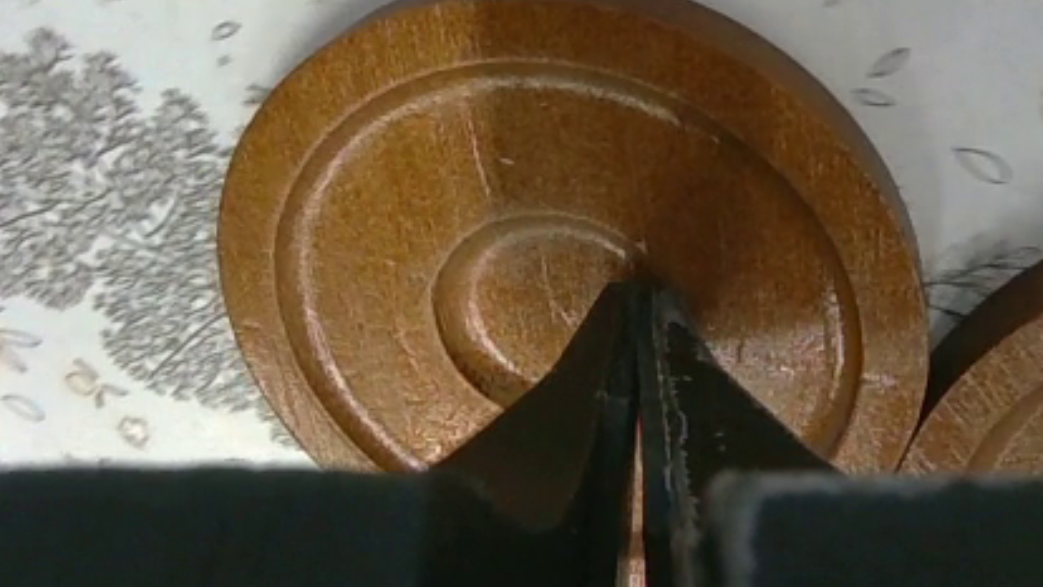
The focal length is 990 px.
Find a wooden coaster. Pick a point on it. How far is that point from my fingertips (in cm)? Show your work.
Where the fingertips would meet: at (641, 303), depth ≈ 14.9 cm
Wooden coaster: at (517, 142), depth ≈ 13.9 cm
Forward = object depth - fingertip depth = 13.9 - 14.9 = -1.0 cm
Right of the fingertips ≈ -1.7 cm
Down from the fingertips ≈ -2.4 cm
Total distance = √(forward² + right² + down²) = √((-1.0)² + (-1.7)² + (-2.4)²) = 3.1 cm
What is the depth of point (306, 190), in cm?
14.8
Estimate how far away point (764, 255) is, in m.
0.139
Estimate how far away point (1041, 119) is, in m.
0.130
